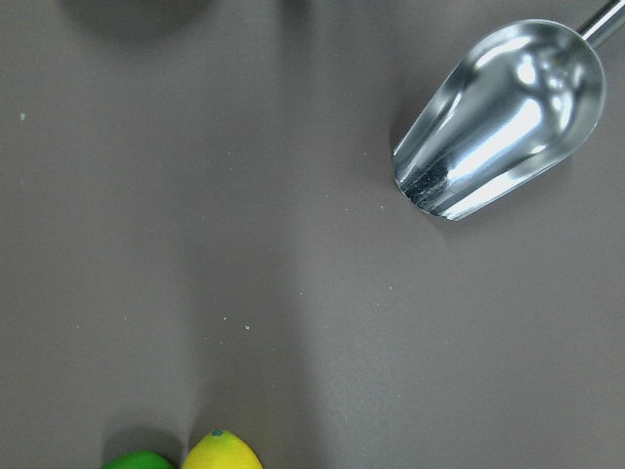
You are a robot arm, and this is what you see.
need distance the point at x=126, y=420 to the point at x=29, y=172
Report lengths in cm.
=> 21.7
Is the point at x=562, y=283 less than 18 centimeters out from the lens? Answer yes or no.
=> No
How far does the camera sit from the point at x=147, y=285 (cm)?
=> 36.3
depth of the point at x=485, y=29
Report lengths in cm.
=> 33.2
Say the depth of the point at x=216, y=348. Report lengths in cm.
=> 36.4
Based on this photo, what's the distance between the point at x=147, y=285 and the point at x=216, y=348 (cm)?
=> 7.5
